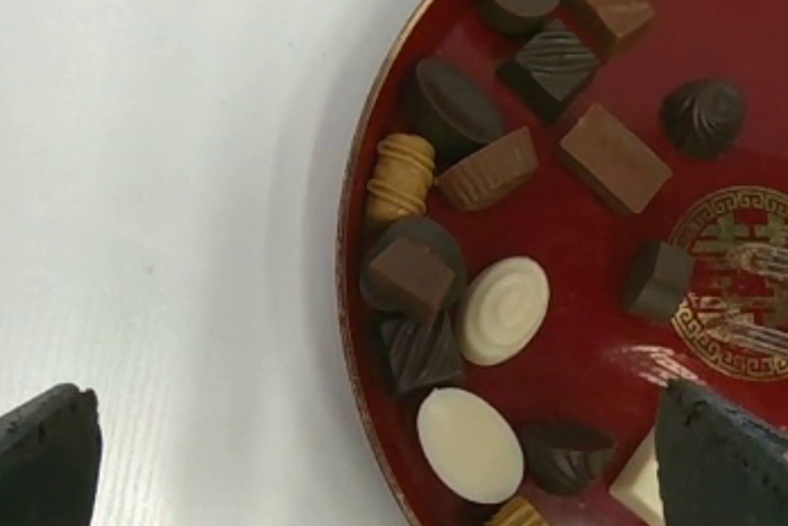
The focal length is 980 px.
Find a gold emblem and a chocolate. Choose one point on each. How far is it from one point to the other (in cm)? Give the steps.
Gold emblem: at (748, 214), depth ≈ 34.9 cm
Chocolate: at (614, 162), depth ≈ 32.9 cm
Gap across the image ≈ 5.5 cm
Depth gap = 34.9 − 32.9 = 2.0 cm
Distance = √(gap across the image² + depth gap²) = √(5.5² + 2.0²) = 5.9 cm
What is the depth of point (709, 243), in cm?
34.5
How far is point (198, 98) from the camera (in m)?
0.332
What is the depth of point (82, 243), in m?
0.320
